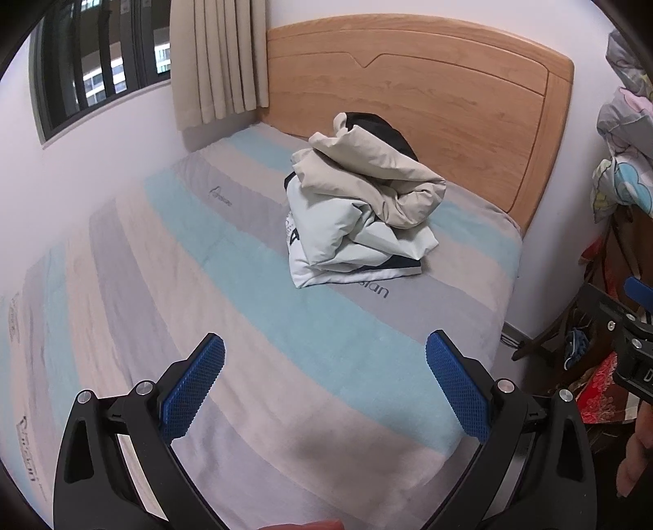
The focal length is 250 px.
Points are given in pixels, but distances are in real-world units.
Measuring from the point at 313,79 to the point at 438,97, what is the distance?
50.9 centimetres

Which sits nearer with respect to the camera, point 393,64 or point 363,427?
point 363,427

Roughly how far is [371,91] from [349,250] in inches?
24.81

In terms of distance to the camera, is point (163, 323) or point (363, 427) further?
point (163, 323)

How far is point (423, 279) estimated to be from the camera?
0.452 m

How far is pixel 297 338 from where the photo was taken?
15.13 inches

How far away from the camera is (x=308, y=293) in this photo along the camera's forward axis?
1.464 ft

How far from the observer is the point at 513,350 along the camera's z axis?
2.744 feet

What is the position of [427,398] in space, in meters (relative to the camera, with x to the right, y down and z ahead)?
(0.151, 0.189, 0.306)

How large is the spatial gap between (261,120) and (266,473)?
1.378 m

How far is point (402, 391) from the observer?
0.316 m

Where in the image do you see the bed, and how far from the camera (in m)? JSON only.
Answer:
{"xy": [244, 326], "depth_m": 0.405}

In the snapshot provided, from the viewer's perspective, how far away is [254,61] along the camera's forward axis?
824mm

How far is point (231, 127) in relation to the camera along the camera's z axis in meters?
1.044

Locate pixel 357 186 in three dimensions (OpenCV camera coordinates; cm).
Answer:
(5.3, -12.9, 37.7)

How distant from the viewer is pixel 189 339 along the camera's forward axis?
0.388 m

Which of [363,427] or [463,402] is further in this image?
[363,427]

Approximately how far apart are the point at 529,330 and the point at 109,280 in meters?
1.484
